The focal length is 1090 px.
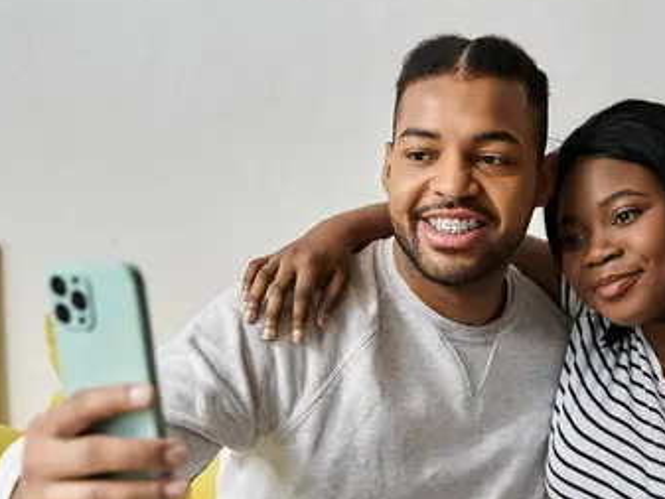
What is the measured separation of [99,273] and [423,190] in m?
0.48

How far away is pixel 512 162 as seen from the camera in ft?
4.07

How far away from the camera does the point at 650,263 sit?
1.18 meters

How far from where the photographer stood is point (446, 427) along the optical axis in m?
1.26

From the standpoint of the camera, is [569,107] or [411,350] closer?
[411,350]

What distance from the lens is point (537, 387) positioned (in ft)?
4.39

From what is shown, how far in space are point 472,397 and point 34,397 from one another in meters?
1.03

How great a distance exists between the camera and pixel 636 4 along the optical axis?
6.35 ft

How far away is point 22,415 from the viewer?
203cm

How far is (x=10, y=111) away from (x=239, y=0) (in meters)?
0.45

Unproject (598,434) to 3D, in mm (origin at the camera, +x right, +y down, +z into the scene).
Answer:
(309, 215, 1243)

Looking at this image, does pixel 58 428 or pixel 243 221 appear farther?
pixel 243 221

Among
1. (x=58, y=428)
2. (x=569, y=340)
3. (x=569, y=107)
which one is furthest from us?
(x=569, y=107)

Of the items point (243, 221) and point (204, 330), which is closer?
point (204, 330)

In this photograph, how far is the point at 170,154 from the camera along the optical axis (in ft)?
6.51

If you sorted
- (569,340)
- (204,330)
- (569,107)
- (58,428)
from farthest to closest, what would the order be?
1. (569,107)
2. (569,340)
3. (204,330)
4. (58,428)

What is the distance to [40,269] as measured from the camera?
6.57 ft

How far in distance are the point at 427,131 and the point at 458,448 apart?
37 centimetres

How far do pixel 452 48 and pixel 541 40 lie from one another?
28.4 inches

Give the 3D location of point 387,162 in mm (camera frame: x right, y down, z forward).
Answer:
(67, -104, 1315)

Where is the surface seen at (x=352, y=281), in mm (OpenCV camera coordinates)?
(24, 38, 1299)

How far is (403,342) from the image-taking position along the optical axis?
4.19 ft

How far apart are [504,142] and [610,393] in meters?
0.32
